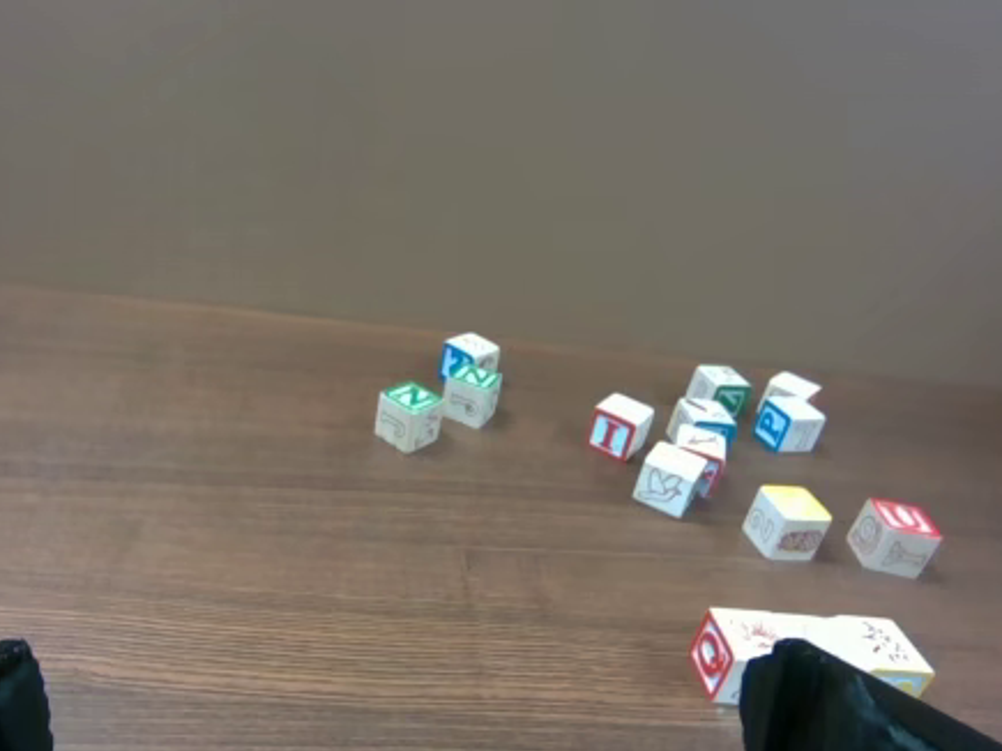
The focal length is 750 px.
What depth would a depth sensor at the camera report for the pale wooden cube seen at <894, 537>, in centimeters? Format: JSON -> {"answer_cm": 41}
Do you know how wide the green-lettered cube seen at <408, 415> is, in centimeters? Format: JSON -> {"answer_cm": 4}
